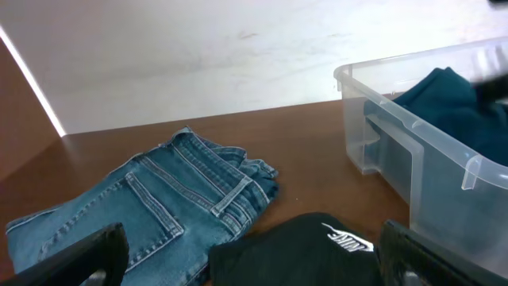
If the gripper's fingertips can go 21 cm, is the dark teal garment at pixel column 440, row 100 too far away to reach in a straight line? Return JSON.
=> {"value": true}
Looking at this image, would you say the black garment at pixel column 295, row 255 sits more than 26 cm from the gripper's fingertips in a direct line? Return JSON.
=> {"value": false}
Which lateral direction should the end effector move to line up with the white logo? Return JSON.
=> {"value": "right"}
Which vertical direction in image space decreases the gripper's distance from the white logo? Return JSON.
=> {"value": "down"}
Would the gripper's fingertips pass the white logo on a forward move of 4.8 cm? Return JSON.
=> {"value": false}
